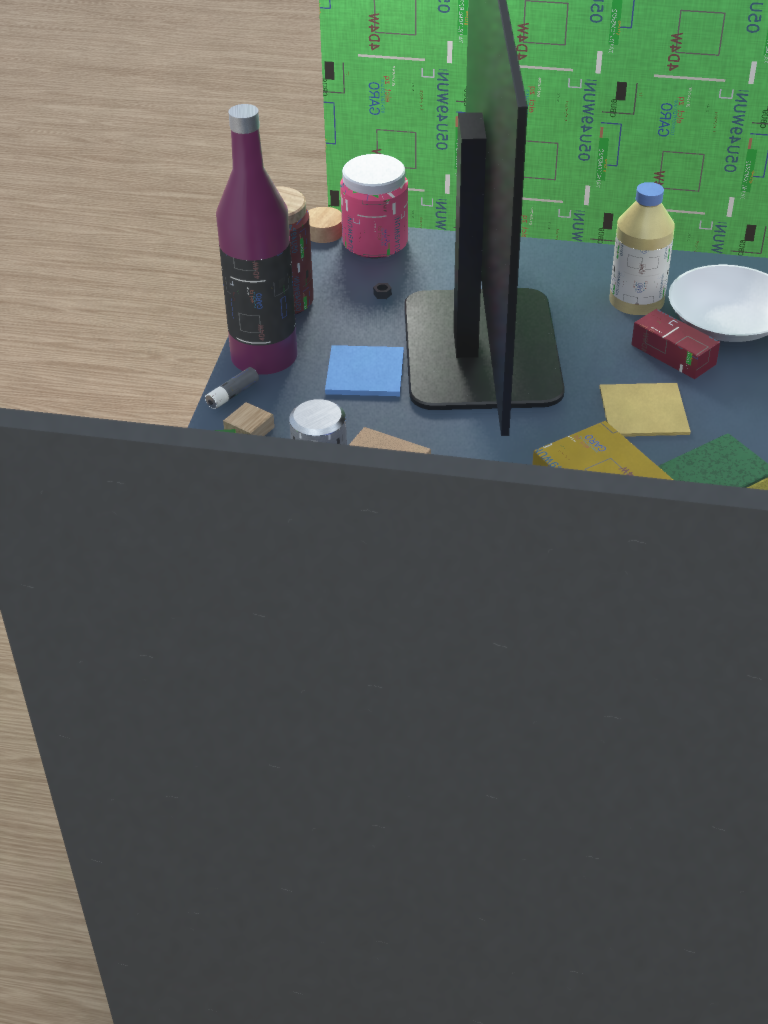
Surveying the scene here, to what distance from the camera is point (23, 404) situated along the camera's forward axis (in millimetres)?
2598

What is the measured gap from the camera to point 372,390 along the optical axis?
1.614m

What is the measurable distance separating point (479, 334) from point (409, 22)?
58.0cm

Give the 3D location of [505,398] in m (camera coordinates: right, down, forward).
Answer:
(0.114, -0.106, 1.376)

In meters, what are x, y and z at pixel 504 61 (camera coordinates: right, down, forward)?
(0.105, -0.391, 1.277)

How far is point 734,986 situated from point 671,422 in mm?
577

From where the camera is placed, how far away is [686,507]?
3.155 feet

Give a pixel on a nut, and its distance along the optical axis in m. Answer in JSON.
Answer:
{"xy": [382, 290], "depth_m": 1.766}

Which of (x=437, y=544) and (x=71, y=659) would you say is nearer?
(x=437, y=544)

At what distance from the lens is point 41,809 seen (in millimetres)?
1955

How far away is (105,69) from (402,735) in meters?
2.783

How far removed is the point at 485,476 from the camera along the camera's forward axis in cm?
97.9

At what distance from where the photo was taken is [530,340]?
167.3cm

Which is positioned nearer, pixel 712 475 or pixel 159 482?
pixel 159 482

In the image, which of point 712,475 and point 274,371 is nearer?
point 712,475

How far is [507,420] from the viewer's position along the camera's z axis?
1394mm

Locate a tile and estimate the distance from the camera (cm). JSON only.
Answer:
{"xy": [365, 370], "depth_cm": 164.1}

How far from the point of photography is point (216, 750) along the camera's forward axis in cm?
123.2

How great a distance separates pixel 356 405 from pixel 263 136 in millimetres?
1865
